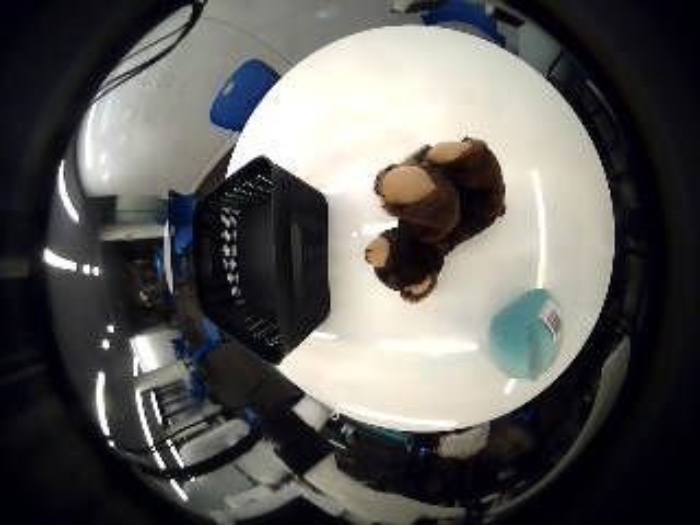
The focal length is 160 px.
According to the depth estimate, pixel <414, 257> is 16.4 cm from the camera.
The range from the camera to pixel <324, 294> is 28.6 cm.
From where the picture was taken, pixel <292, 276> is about 19.6 cm away.
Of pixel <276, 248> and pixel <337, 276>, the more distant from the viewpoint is pixel <337, 276>.
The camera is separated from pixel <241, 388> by 229.4 cm.
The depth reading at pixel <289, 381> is 48.0 cm.
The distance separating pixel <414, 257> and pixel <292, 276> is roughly 14.4 cm.
